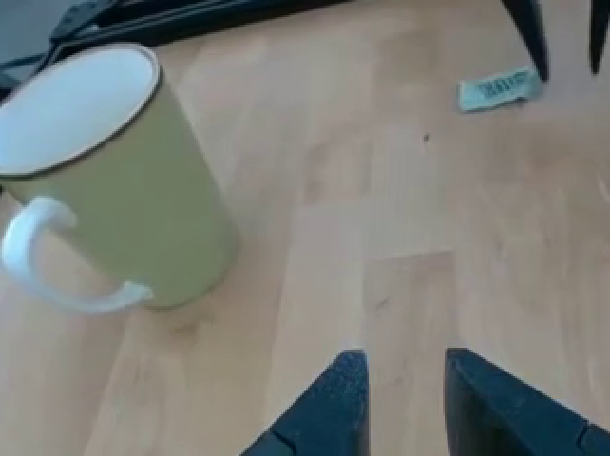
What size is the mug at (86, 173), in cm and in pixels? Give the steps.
True size ~ 12.9 cm
Edge pixels: (43, 73), (144, 304)
Size in pixels = sqrt((144 - 43)**2 + (304 - 73)**2) = 252 px
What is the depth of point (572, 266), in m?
0.296
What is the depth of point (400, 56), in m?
0.444
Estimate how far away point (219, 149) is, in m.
0.434
